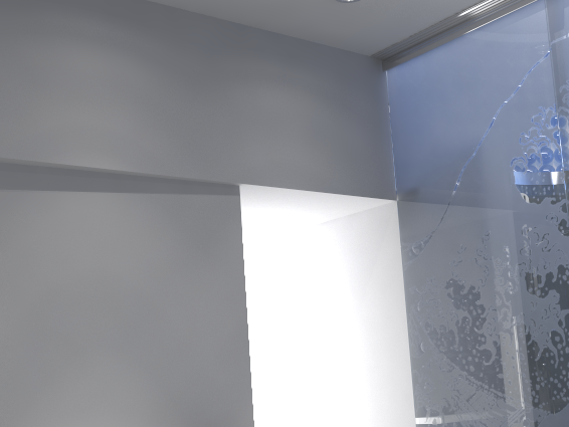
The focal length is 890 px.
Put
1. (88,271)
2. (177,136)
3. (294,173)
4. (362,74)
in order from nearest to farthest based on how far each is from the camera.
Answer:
1. (88,271)
2. (177,136)
3. (294,173)
4. (362,74)

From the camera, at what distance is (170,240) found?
3724 millimetres

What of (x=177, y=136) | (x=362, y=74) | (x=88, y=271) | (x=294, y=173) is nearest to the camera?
(x=88, y=271)

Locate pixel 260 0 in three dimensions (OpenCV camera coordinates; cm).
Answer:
(-10, -91, 391)

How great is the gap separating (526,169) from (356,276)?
124 centimetres

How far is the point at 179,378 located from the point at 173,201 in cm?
74

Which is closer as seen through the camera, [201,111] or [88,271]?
[88,271]

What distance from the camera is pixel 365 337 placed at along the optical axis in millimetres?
4681

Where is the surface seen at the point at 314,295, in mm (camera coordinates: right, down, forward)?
(169, 470, 5053)

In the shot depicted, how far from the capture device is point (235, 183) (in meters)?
3.94

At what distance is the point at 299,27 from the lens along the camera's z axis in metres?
4.22

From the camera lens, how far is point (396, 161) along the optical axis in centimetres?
454

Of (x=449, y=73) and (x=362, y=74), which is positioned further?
(x=362, y=74)

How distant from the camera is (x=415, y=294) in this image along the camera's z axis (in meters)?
4.37

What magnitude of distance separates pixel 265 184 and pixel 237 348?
76 centimetres

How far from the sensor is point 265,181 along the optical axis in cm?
405

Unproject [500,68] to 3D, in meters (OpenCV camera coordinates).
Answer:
(0.97, -0.65, 4.03)

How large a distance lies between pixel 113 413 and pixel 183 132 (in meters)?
1.21

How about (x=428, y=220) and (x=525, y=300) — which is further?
(x=428, y=220)

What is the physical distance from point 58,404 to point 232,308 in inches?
34.2

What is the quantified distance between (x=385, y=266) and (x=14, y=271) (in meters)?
1.98

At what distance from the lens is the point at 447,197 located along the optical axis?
13.9 ft

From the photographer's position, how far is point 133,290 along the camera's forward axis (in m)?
3.58
